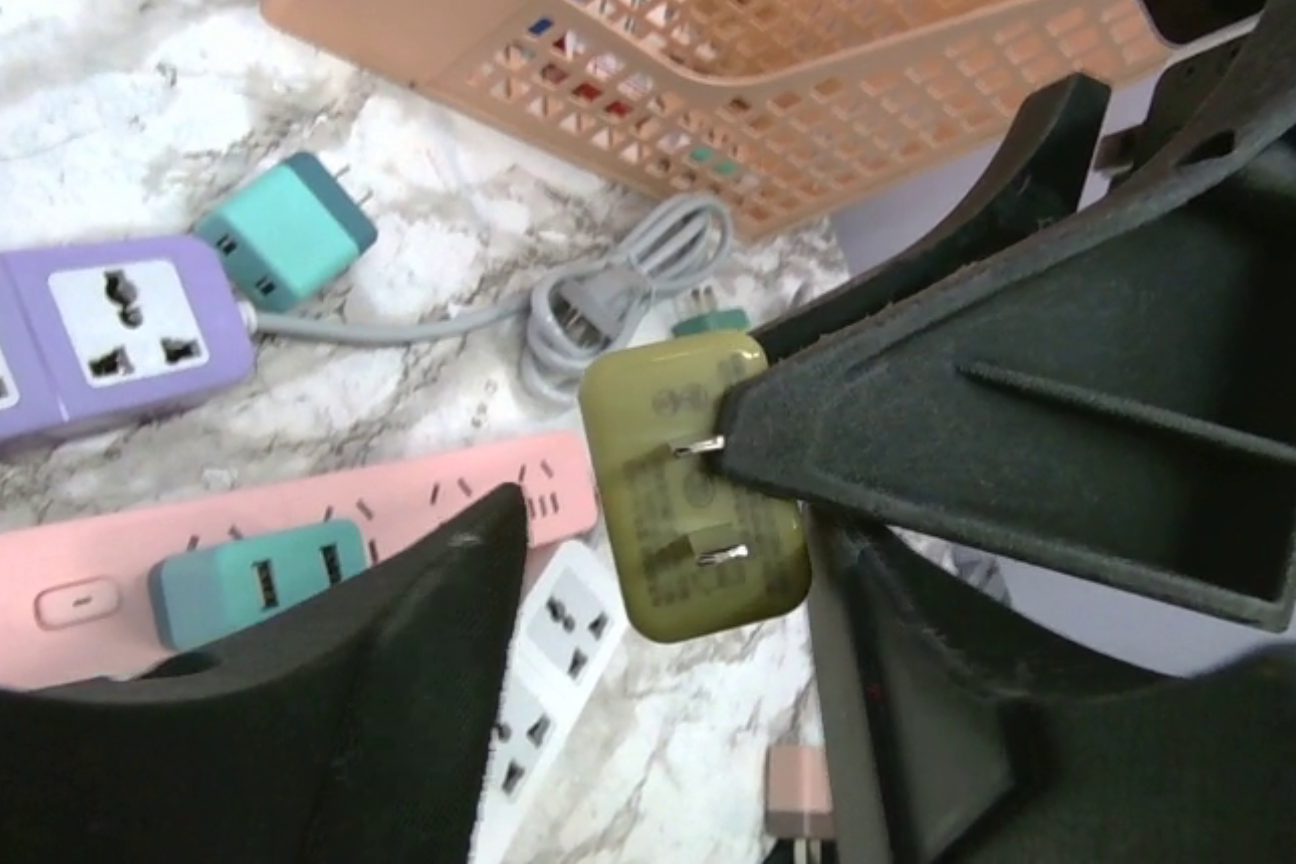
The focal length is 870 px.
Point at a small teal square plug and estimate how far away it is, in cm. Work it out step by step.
Location: (292, 230)
Endpoints: (250, 184), (327, 284)
Size in the image = sqrt((327 - 250)**2 + (284 - 184)**2) = 126 px
True size ~ 4.1 cm
Distance from the camera = focal length * true size / size in the image = 870 * 4.1 / 126 = 28.3 cm
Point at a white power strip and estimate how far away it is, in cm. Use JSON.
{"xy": [569, 627], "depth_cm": 34.6}
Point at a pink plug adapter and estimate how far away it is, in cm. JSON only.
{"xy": [13, 611], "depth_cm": 21.5}
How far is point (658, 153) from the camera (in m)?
0.461
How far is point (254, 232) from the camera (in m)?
0.289
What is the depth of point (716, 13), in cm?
48.5
